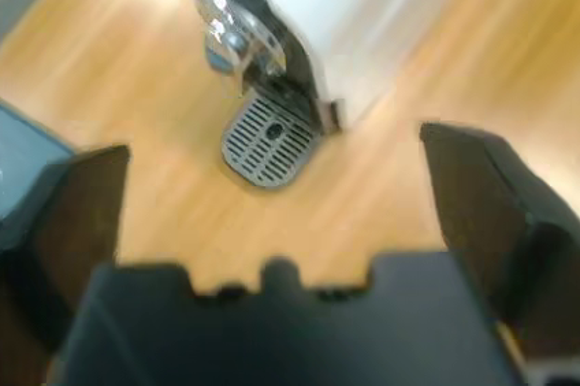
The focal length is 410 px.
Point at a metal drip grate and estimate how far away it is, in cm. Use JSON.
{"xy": [270, 141], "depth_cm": 37.9}
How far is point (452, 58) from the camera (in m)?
0.39
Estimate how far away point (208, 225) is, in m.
0.40
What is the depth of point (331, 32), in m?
0.21
